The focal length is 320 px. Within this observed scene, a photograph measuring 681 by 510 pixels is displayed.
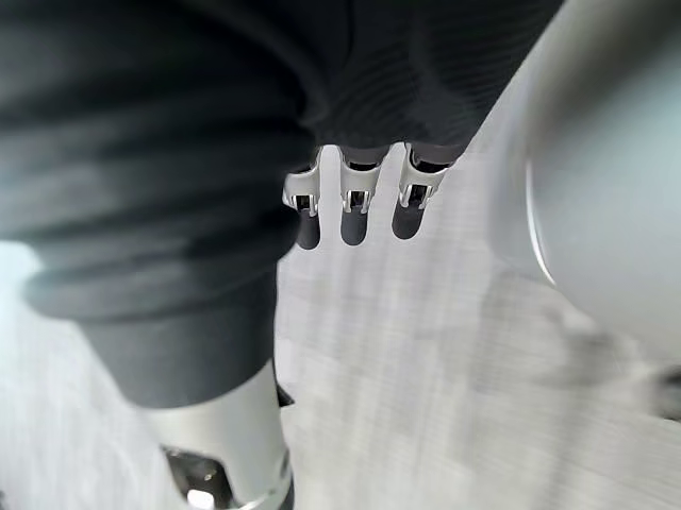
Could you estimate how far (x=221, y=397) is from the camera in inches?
2.47

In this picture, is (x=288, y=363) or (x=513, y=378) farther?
(x=288, y=363)

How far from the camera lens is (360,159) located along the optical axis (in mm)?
132

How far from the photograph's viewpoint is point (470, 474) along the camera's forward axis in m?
0.594

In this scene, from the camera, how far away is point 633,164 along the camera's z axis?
0.125 meters

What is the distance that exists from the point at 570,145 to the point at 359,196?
97 mm

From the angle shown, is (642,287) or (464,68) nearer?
(464,68)

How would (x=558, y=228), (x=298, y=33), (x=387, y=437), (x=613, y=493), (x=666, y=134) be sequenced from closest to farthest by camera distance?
(x=298, y=33)
(x=666, y=134)
(x=558, y=228)
(x=613, y=493)
(x=387, y=437)

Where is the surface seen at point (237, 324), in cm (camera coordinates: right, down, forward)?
(-1.8, 1.1, 6.1)

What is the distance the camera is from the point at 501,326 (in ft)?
1.825

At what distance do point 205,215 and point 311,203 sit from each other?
0.389 ft

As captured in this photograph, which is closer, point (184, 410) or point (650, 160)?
point (184, 410)

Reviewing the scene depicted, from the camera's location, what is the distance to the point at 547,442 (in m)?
0.525

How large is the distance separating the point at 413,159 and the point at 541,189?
0.078 metres

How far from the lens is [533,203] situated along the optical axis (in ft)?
0.551

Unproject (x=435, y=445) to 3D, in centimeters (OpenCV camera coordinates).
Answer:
(19.9, 34.7, 62.8)

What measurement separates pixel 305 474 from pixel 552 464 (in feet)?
1.805

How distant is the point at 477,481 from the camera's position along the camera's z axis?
58.8 cm

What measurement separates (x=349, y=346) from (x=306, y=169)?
0.635m

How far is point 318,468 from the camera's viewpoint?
0.786m

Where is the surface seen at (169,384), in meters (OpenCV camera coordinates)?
(-0.030, 0.021, 0.059)

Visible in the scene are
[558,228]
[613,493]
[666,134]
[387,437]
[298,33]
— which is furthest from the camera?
[387,437]

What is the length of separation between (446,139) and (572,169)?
8.7 cm
